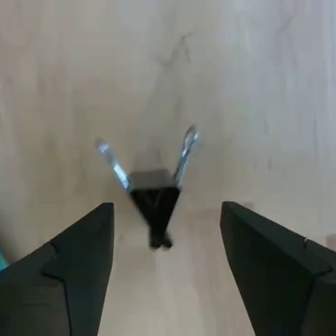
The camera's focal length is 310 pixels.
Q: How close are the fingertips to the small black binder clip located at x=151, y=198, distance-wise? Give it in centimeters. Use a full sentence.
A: The Euclidean distance from the gripper fingertips to the small black binder clip located at x=151, y=198 is 1.1 centimeters.
